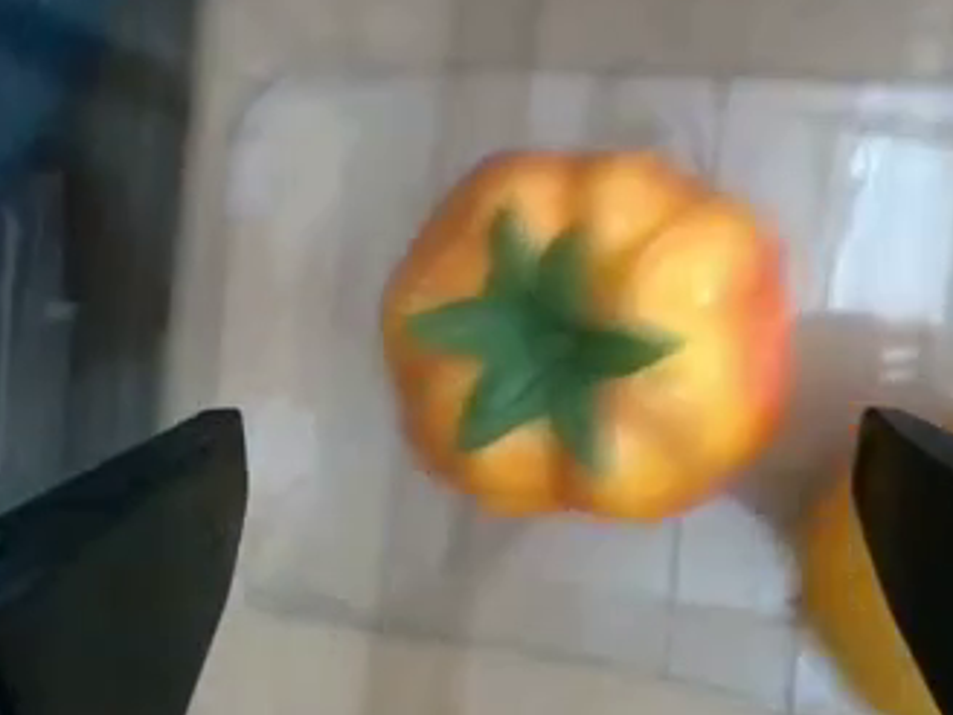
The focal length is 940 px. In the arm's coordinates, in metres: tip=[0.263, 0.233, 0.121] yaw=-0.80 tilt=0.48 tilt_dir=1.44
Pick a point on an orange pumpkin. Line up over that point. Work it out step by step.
Orange pumpkin: at (585, 332)
Going straight down, the gripper lands at: (644, 401)
Gap right in the picture ~ -0.011 m
Gap up in the picture ~ 0.013 m
Picture right, in the arm's axes = (cos(yaw), sin(yaw)) = (cos(-0.80), sin(-0.80)) = (0.697, -0.717)
Picture up, in the arm's axes = (-sin(yaw), cos(yaw)) = (0.717, 0.697)
Move = gap right * picture right + gap up * picture up = -0.011 * (0.697, -0.717) + 0.013 * (0.717, 0.697) = (0.002, 0.017) m
New position = tip + move = (0.263, 0.233) + (0.002, 0.017) = (0.265, 0.250) m
Length of the move = sqrt(0.002**2 + 0.017**2) = 0.017 m
Lined up already (within 0.02 m)? 0.017 < 0.02, so yes
